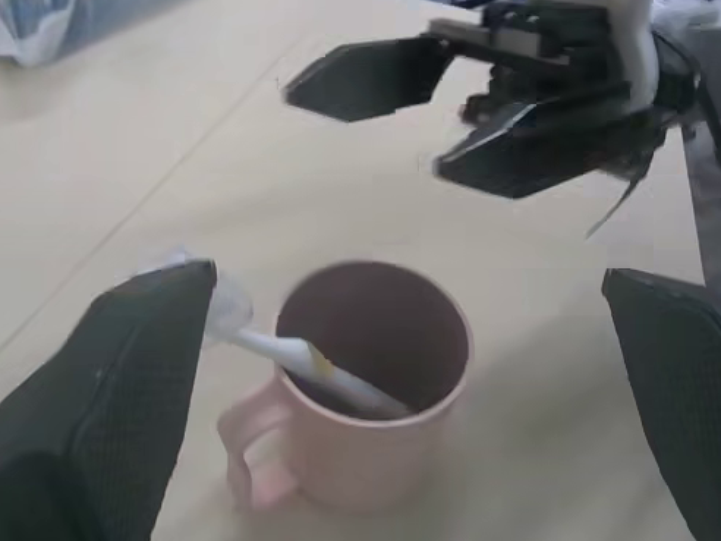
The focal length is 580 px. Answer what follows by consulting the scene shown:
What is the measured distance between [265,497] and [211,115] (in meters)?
0.343

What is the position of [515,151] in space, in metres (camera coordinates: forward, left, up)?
(0.173, -0.047, 0.036)

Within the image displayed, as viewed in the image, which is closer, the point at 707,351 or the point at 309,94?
the point at 707,351

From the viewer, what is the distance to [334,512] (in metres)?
0.271

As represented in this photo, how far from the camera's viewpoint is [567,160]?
0.622 ft

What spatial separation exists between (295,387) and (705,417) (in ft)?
0.523

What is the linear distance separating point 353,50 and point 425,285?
0.099 meters

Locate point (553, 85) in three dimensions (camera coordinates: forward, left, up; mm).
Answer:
(199, -68, 65)

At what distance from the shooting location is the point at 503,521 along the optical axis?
277 mm

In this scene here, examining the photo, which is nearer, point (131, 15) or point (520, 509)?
point (520, 509)

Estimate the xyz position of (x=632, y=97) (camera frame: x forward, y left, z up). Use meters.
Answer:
(0.198, -0.096, 0.061)

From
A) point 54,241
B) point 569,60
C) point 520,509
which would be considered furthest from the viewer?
point 54,241

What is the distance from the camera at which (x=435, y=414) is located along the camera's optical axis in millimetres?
208

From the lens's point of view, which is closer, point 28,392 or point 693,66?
point 28,392

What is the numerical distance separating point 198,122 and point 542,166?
14.82 inches

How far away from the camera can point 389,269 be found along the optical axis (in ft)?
0.813

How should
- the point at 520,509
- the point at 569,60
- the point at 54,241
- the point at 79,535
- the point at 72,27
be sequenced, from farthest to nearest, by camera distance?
the point at 72,27 > the point at 54,241 > the point at 520,509 > the point at 569,60 > the point at 79,535

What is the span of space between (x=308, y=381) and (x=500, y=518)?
12.8 centimetres

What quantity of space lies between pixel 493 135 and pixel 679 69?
10.2cm

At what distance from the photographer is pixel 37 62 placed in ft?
1.744

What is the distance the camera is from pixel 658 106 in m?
0.209

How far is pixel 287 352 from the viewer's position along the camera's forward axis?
209mm

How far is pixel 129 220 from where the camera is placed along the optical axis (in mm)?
406
